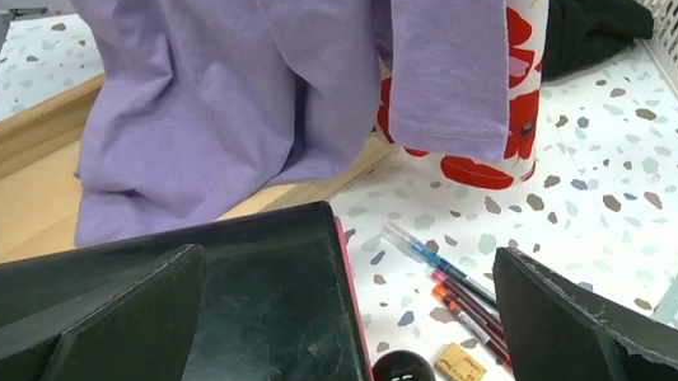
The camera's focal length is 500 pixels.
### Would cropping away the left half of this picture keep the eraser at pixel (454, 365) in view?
yes

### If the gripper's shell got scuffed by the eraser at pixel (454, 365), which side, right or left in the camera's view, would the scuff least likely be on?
left

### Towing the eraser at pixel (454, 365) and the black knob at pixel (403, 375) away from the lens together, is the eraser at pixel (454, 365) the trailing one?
no

